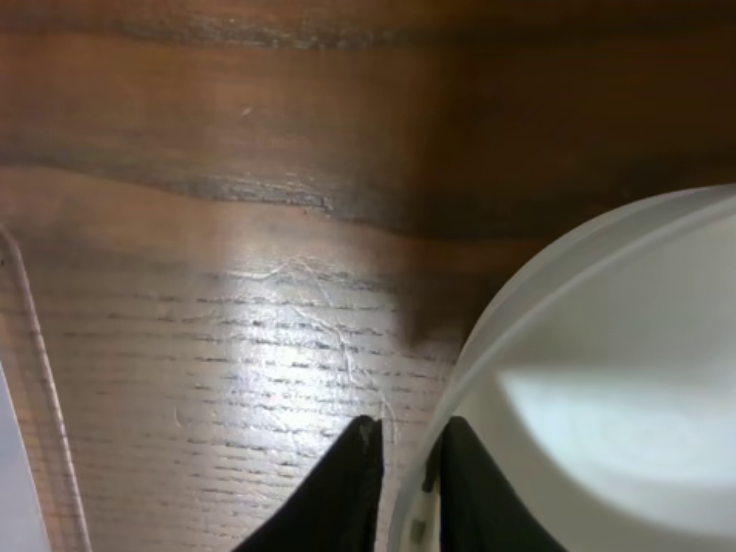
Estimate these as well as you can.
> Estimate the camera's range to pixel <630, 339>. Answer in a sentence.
The estimated depth of pixel <630, 339> from the camera is 4.0 inches.
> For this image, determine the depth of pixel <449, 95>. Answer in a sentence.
The estimated depth of pixel <449, 95> from the camera is 3.7 inches.
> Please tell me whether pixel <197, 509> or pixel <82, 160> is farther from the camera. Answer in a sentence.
Ranking pixel <197, 509> and pixel <82, 160> by depth, the farther comes out as pixel <197, 509>.
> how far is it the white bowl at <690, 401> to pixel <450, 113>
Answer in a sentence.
The white bowl at <690, 401> and pixel <450, 113> sit about 3.2 inches from each other.
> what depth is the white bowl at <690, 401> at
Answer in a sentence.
The camera sees the white bowl at <690, 401> at a depth of 4.1 inches.
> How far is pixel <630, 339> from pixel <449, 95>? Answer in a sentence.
Between pixel <630, 339> and pixel <449, 95>, the distance is 2.5 inches.
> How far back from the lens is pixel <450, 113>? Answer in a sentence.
Looking through the camera, pixel <450, 113> is about 3.8 inches away.
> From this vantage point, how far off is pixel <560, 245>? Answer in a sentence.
Looking through the camera, pixel <560, 245> is about 3.9 inches away.
